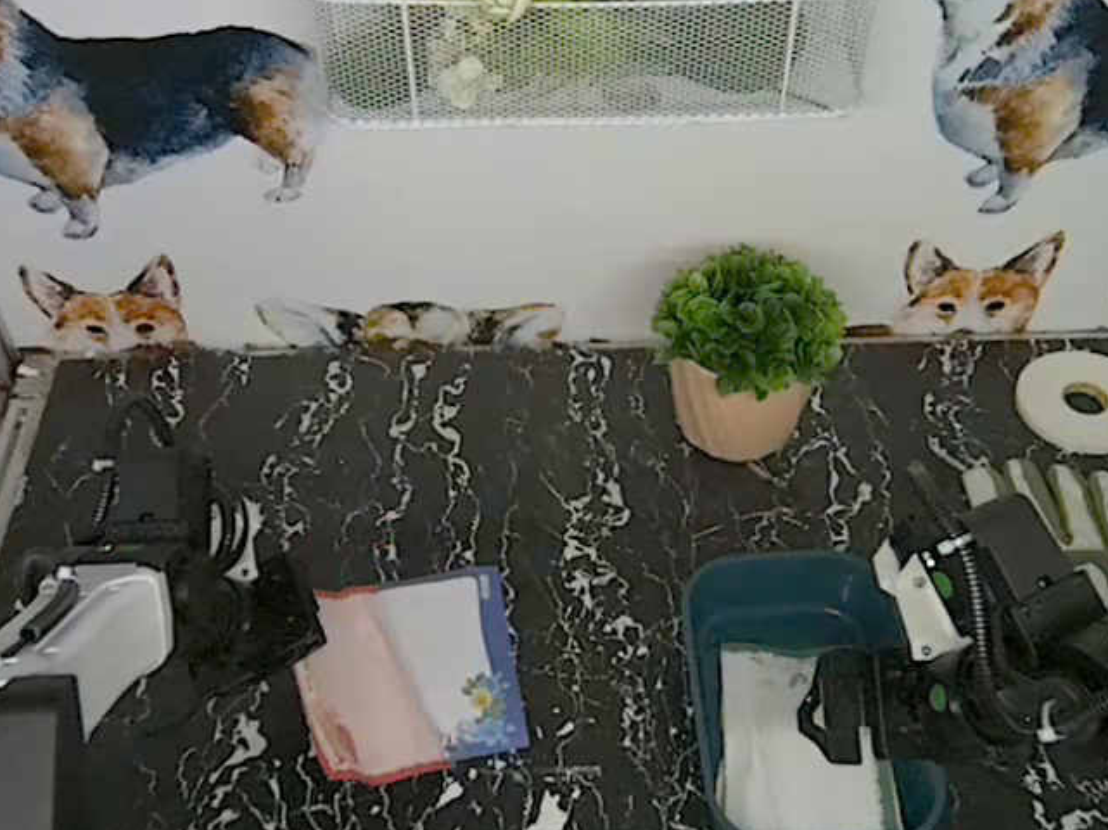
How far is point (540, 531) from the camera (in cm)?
110.4
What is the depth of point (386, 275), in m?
1.220
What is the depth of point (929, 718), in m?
0.734
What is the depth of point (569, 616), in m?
1.048
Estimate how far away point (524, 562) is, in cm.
108.4
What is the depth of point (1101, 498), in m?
1.101
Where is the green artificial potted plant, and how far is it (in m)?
(756, 320), 1.018 m
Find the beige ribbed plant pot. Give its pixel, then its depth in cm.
(719, 421), 109.9 cm
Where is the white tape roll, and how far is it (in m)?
(1072, 403), 1.182 m
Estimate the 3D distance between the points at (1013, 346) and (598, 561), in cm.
47.7
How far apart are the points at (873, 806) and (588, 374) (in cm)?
49.2
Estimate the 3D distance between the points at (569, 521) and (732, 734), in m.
0.244
